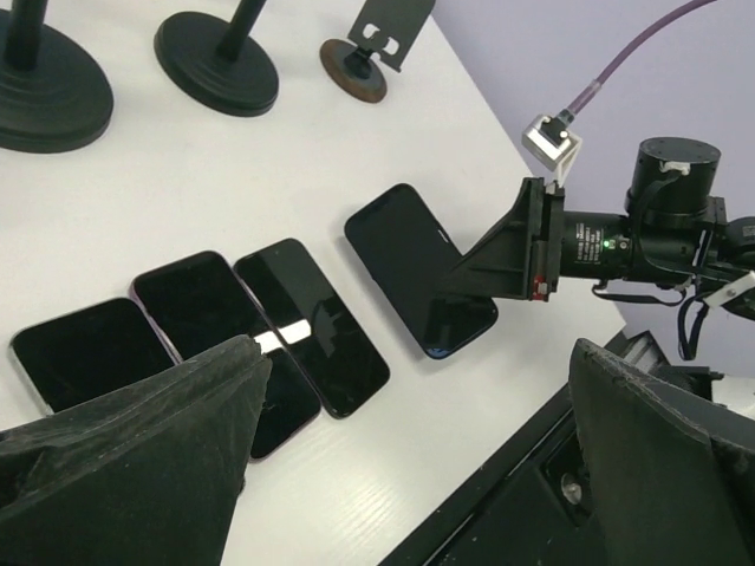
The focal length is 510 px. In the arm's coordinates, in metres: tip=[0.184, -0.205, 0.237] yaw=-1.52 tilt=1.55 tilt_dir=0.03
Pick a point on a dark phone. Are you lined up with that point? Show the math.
Dark phone: at (95, 350)
Spot straight below the gripper: (174, 506)
Error right in the picture ~ -0.071 m
Error up in the picture ~ 0.073 m
Picture right, in the arm's axes = (cos(yaw), sin(yaw)) = (cos(-1.52), sin(-1.52)) = (0.051, -0.999)
Picture up, in the arm's axes = (-sin(yaw), cos(yaw)) = (0.999, 0.051)
Move = error right * picture right + error up * picture up = -0.071 * (0.051, -0.999) + 0.073 * (0.999, 0.051) = (0.069, 0.075) m
Target = tip + move = (0.184, -0.205) + (0.069, 0.075) = (0.253, -0.130) m
Length of the move = sqrt(0.069**2 + 0.075**2) = 0.102 m
Lined up (within 0.02 m)? 0.102 >= 0.02, so no
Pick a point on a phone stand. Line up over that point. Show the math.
Phone stand: at (216, 64)
Spot straight below the gripper: (174, 506)
Error right in the picture ~ -0.082 m, after correcting for the viewing angle (in raw pixels, the point is right of the landing spot)
Error up in the picture ~ 0.362 m
Picture right, in the arm's axes = (cos(yaw), sin(yaw)) = (cos(-1.52), sin(-1.52)) = (0.051, -0.999)
Picture up, in the arm's axes = (-sin(yaw), cos(yaw)) = (0.999, 0.051)
Move = error right * picture right + error up * picture up = -0.082 * (0.051, -0.999) + 0.362 * (0.999, 0.051) = (0.357, 0.100) m
Target = tip + move = (0.184, -0.205) + (0.357, 0.100) = (0.541, -0.105) m
Length of the move = sqrt(0.357**2 + 0.100**2) = 0.371 m
Already lined up (within 0.02 m)? 0.371 >= 0.02, so no
